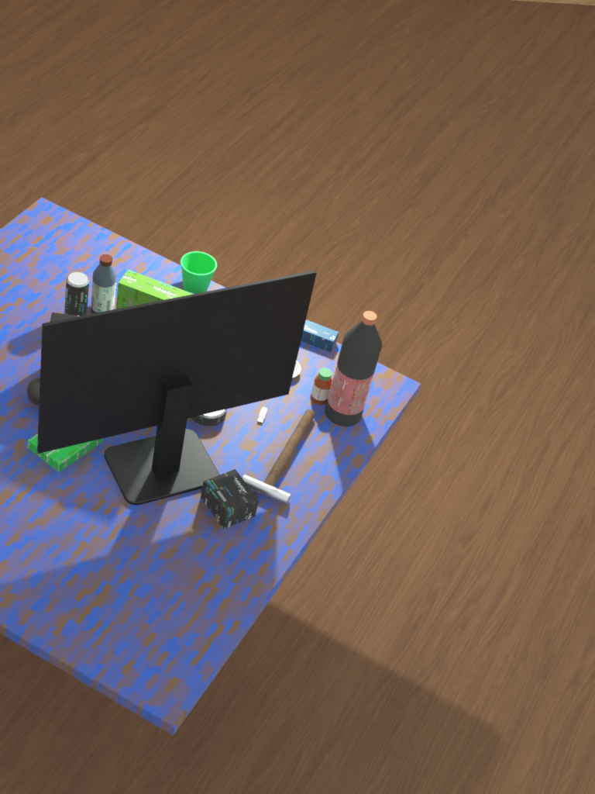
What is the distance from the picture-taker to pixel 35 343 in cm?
309.9

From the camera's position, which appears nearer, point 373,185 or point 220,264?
point 220,264

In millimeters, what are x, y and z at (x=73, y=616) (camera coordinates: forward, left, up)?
(2591, 439, -430)

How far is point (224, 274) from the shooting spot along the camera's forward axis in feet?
14.61

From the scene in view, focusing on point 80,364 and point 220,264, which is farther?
point 220,264

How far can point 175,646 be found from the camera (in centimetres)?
258.1

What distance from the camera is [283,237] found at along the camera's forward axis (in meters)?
4.64

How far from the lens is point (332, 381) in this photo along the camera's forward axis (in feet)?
9.95

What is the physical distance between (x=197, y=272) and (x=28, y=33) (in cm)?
240.1

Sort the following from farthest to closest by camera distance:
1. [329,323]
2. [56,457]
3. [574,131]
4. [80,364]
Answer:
[574,131] > [329,323] > [56,457] > [80,364]

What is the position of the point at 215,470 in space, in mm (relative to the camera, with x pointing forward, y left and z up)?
(2904, 180, -161)

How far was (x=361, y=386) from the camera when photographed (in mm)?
2988

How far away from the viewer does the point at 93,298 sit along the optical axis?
124.71 inches

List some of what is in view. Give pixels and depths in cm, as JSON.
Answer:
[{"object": "box", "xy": [229, 498], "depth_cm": 279.2}, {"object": "bottle", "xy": [354, 372], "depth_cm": 295.4}]

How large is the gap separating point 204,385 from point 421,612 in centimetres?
116.8

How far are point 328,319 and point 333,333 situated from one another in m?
1.14

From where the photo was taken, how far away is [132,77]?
17.029 ft

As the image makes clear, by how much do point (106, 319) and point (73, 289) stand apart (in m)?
0.62
